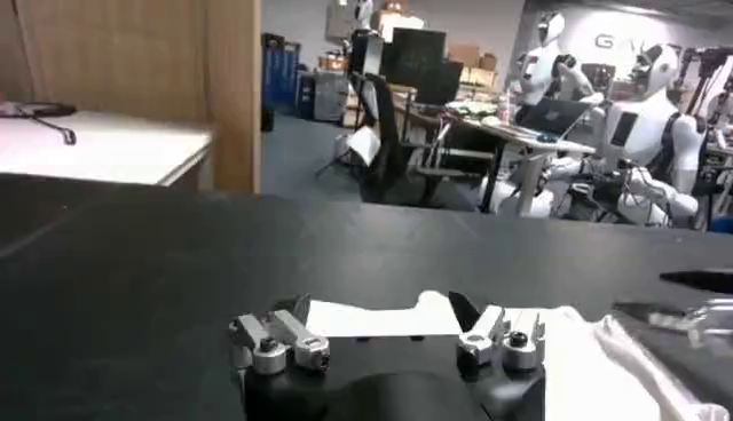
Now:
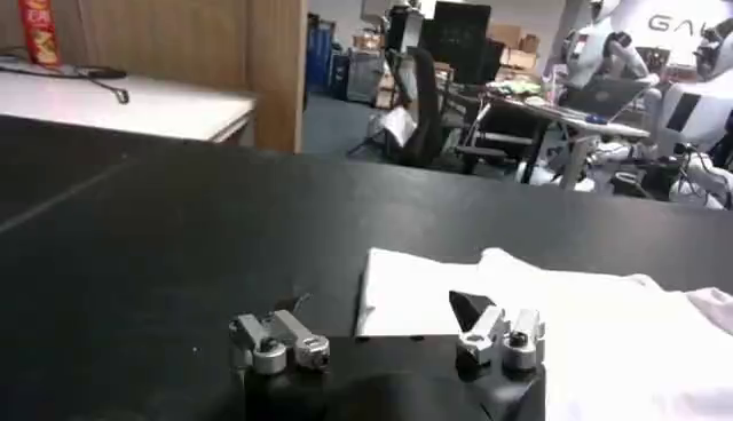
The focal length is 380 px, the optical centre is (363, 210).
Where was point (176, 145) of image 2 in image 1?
[123, 192]
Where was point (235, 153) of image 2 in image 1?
[184, 197]
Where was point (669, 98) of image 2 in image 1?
[611, 117]
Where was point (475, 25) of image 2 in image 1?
[432, 50]
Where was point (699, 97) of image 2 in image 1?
[636, 116]
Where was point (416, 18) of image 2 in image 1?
[376, 42]
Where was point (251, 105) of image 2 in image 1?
[207, 139]
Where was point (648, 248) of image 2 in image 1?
[581, 276]
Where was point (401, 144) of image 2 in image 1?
[367, 164]
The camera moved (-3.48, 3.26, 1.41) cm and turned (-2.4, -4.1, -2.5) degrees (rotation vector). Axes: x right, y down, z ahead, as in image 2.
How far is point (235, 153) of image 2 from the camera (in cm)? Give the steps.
Same point in image 1: (184, 197)
Lens distortion: small
With the camera's turn undone = (184, 197) rotated by (2.4, 4.1, 2.5) degrees = (217, 175)
Disparity in y = 175 − 153 = 22 px
Pixels from centre = 175 − 210 = -35 px
Depth = (focal length × move down − pixels from centre × move ahead) / disparity = (380 × 3.26 − (-35) × 1.41) / 22 = (1238.8 − (-49.35)) / 22 = 1288.15 / 22 = 58.6 cm
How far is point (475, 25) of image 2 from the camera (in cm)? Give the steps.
Same point in image 1: (432, 50)
Lens distortion: small
With the camera's turn undone = (432, 50) rotated by (2.4, 4.1, 2.5) degrees = (470, 32)
Disparity in y = 32 − 25 = 7 px, too small to triangulate
Estimated depth ≈ 224.4 cm
